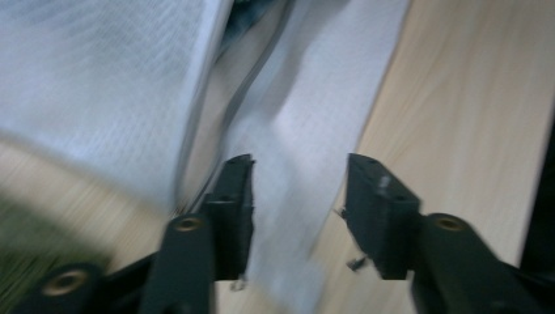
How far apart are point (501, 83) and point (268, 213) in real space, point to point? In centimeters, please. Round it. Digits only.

17

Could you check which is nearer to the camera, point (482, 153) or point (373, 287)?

point (373, 287)

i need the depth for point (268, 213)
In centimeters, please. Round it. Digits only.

15

